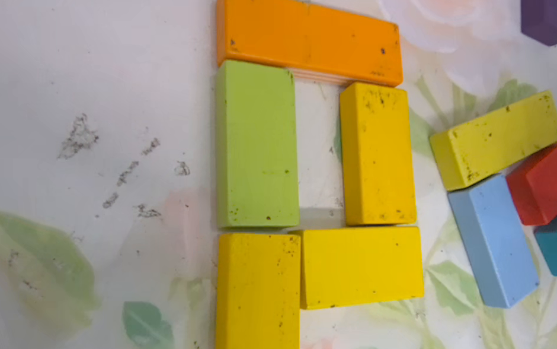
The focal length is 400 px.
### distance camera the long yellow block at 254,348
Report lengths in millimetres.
It's 142 mm away.

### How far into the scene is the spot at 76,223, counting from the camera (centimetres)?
That's 14 cm.

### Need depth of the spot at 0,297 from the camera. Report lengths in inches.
The depth is 5 in.

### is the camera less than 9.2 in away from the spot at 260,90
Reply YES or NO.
YES

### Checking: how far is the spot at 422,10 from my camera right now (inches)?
About 9 in.

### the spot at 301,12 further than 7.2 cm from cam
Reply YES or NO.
YES

